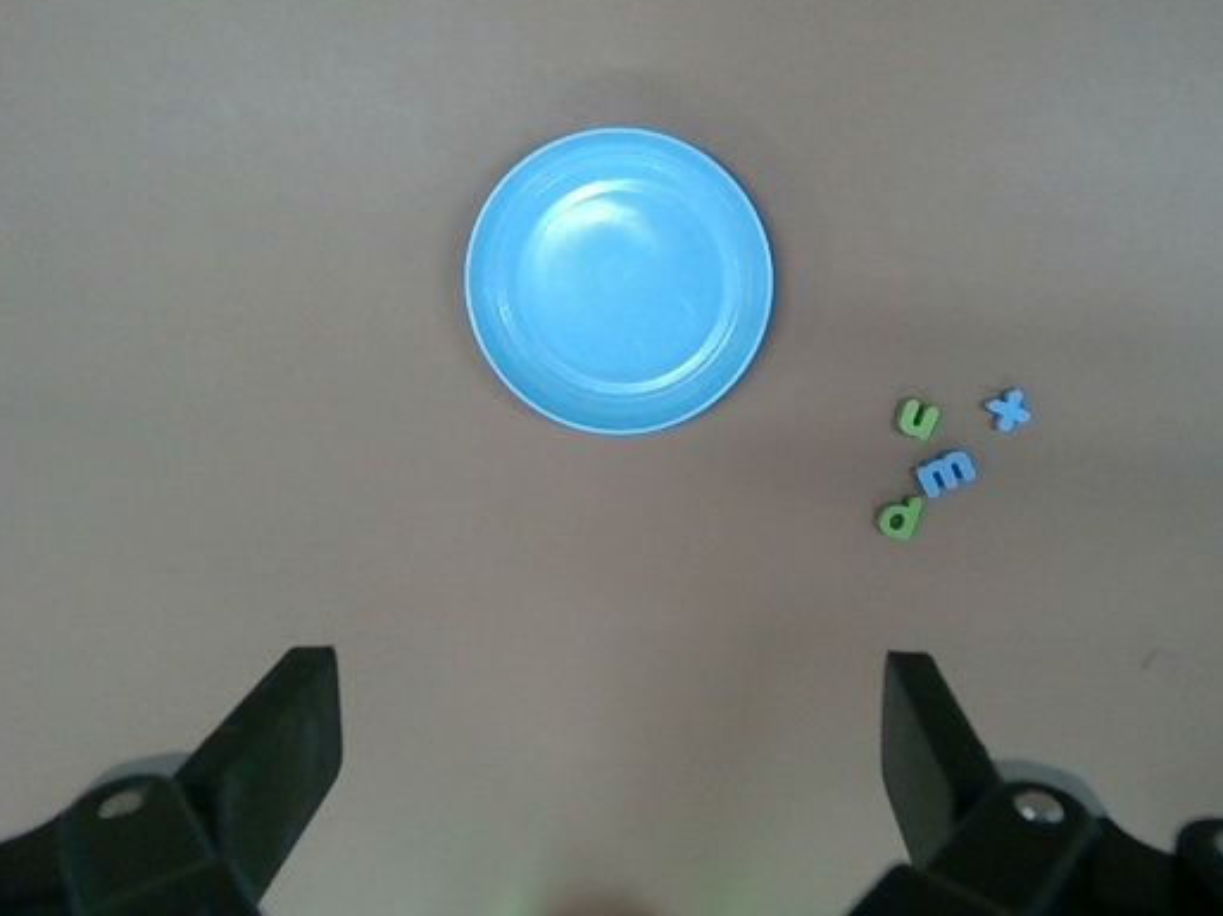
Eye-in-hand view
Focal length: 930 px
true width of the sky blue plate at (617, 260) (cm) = 19.9
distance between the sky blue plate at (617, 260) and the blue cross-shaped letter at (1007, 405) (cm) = 28.5
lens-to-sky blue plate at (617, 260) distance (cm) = 61.6
